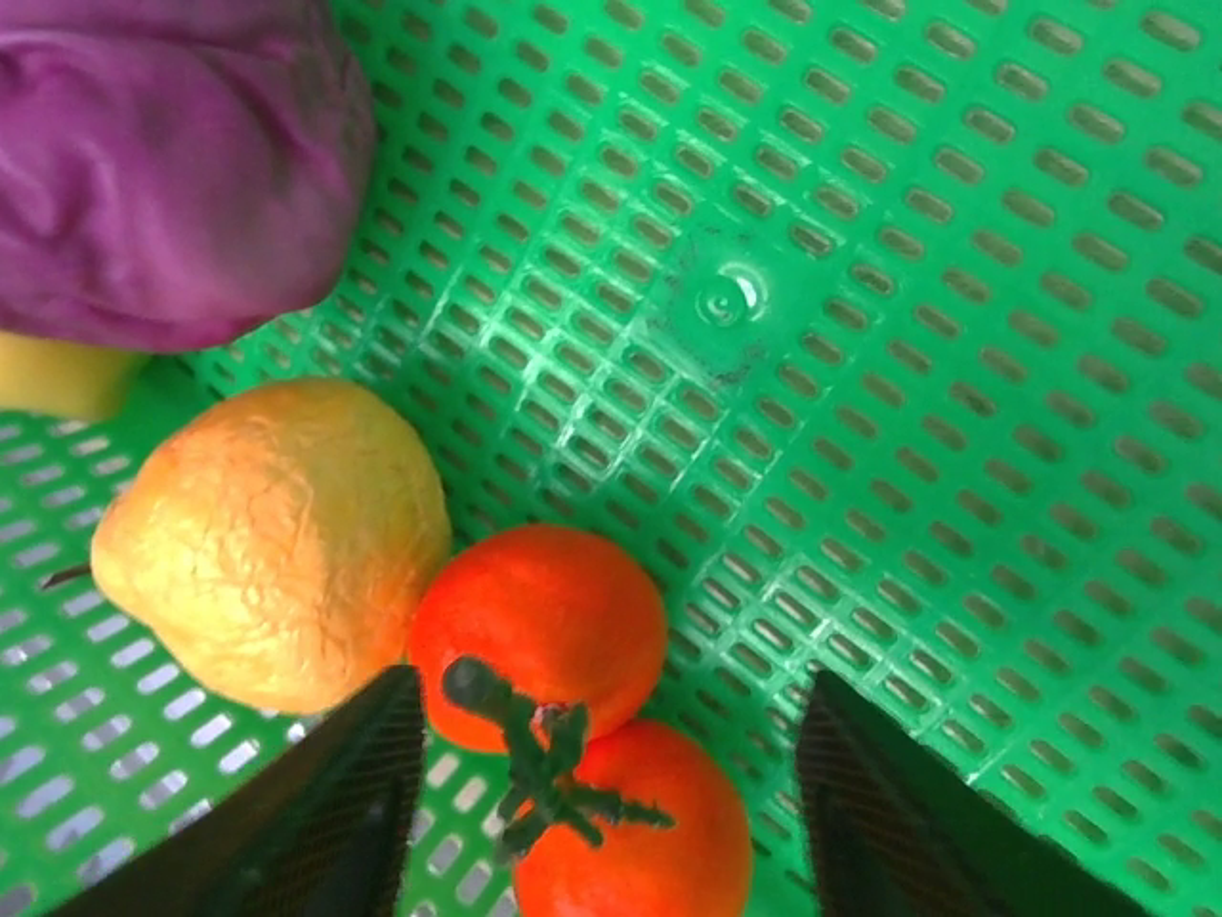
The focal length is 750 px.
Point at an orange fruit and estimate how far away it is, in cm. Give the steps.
Pixel: (548, 602)
Edge pixels: (408, 656), (663, 613)
Size in the image = √((663 − 408)² + (656 − 613)²) = 259 px
Physical size ≈ 4.2 cm
Depth = focal length × physical size ÷ size in the image = 750 × 4.2 ÷ 259 = 12.2 cm
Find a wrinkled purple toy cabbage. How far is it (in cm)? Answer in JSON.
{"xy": [188, 138], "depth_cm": 9.6}
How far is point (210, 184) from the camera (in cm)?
9.9
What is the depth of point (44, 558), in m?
0.147
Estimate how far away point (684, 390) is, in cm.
13.4
